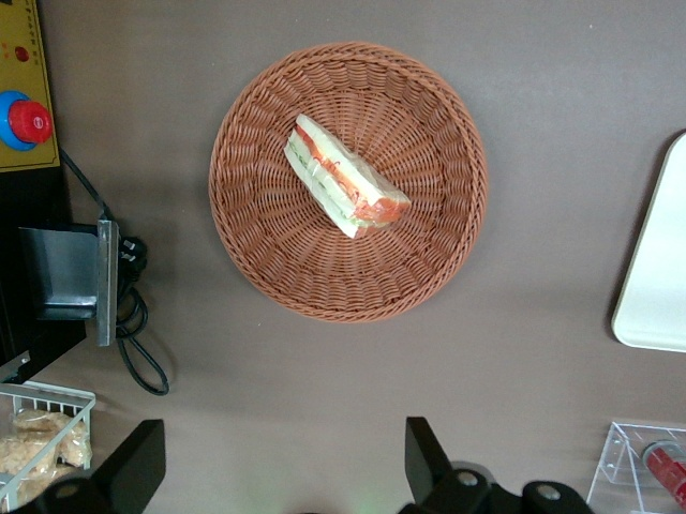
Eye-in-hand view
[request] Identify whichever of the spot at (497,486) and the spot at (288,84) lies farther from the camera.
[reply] The spot at (288,84) is more distant.
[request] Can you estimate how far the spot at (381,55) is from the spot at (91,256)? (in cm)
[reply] Estimated: 39.0 centimeters.
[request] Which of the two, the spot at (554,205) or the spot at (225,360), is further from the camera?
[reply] I'd go with the spot at (225,360).
